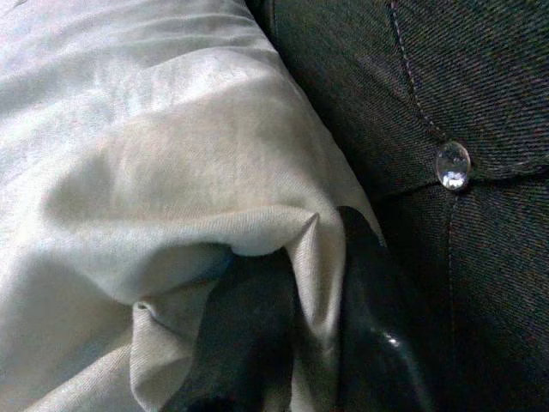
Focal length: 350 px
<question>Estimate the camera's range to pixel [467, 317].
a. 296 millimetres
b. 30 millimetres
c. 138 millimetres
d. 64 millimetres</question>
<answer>c</answer>
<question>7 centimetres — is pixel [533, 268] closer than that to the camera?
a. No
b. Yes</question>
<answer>a</answer>
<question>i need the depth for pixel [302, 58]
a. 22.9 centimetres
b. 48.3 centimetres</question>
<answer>a</answer>
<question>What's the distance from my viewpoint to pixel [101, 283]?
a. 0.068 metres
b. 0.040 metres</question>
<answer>a</answer>
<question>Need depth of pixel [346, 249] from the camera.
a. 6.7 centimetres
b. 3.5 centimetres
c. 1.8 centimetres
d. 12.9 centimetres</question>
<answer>a</answer>
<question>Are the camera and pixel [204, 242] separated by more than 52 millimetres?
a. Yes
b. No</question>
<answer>a</answer>
